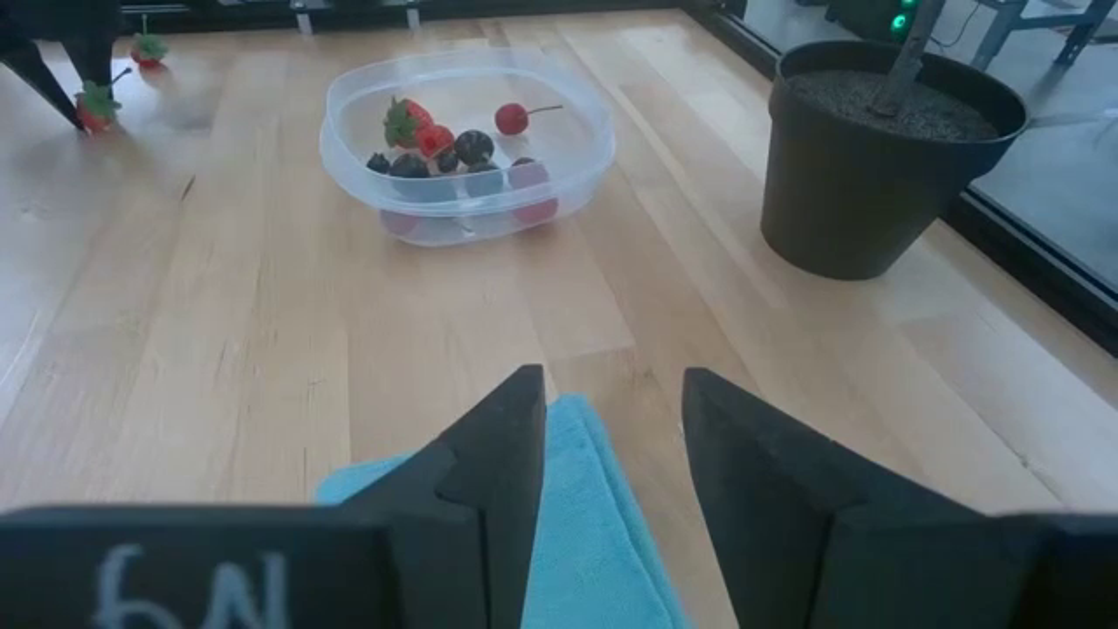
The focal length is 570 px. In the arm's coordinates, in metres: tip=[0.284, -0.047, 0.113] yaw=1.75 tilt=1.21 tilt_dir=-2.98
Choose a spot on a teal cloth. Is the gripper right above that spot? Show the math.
Teal cloth: at (600, 586)
Where the gripper would land: (584, 616)
Gap right in the picture ≈ 0.006 m
Gap up in the picture ≈ 0.009 m
Picture right, in the arm's axes = (cos(yaw), sin(yaw)) = (cos(1.75), sin(1.75)) = (-0.178, 0.984)
Picture up, in the arm's axes = (-sin(yaw), cos(yaw)) = (-0.984, -0.178)
Move = gap right × picture right + gap up × picture up = 0.006 × (-0.178, 0.984) + 0.009 × (-0.984, -0.178) = (-0.010, 0.004) m
Goal = tip + move = (0.284, -0.047) + (-0.010, 0.004) = (0.274, -0.043) m
Length of the move = √((-0.010)² + 0.004²) = 0.011 m
Lined up (within 0.02 m)? 0.011 < 0.02, so yes
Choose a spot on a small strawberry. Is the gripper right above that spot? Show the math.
Small strawberry: at (409, 119)
Where the gripper would land: (584, 616)
Gap right in the picture ≈ -0.110 m
Gap up in the picture ≈ 0.298 m
Picture right, in the arm's axes = (cos(yaw), sin(yaw)) = (cos(1.75), sin(1.75)) = (-0.178, 0.984)
Picture up, in the arm's axes = (-sin(yaw), cos(yaw)) = (-0.984, -0.178)
Move = gap right × picture right + gap up × picture up = -0.110 × (-0.178, 0.984) + 0.298 × (-0.984, -0.178) = (-0.274, -0.161) m
Goal = tip + move = (0.284, -0.047) + (-0.274, -0.161) = (0.010, -0.208) m
Length of the move = √((-0.274)² + (-0.161)²) = 0.318 m
Lined up (within 0.02 m)? 0.318 ≥ 0.02, so no
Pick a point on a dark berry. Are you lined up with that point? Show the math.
Dark berry: at (472, 145)
Where the gripper would land: (584, 616)
Gap right in the picture ≈ -0.067 m
Gap up in the picture ≈ 0.282 m
Picture right, in the arm's axes = (cos(yaw), sin(yaw)) = (cos(1.75), sin(1.75)) = (-0.178, 0.984)
Picture up, in the arm's axes = (-sin(yaw), cos(yaw)) = (-0.984, -0.178)
Move = gap right × picture right + gap up × picture up = -0.067 × (-0.178, 0.984) + 0.282 × (-0.984, -0.178) = (-0.266, -0.116) m
Goal = tip + move = (0.284, -0.047) + (-0.266, -0.116) = (0.018, -0.163) m
Length of the move = √((-0.266)² + (-0.116)²) = 0.290 m
Lined up (within 0.02 m)? 0.290 ≥ 0.02, so no
